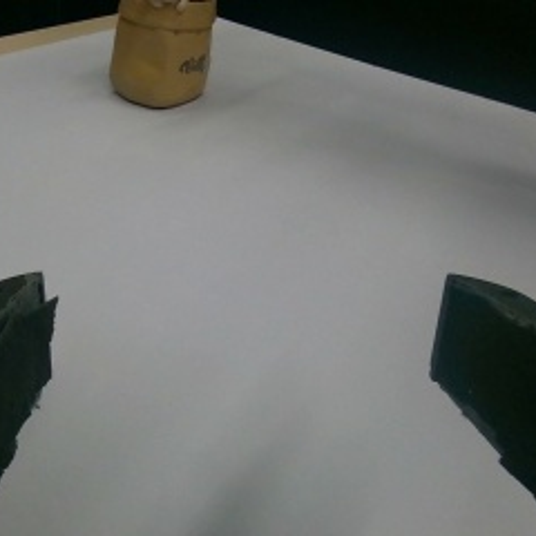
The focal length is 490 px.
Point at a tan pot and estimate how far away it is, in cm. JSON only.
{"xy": [164, 34], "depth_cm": 35.2}
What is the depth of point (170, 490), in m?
0.164
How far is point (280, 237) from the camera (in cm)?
27.9
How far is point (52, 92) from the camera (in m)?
0.383
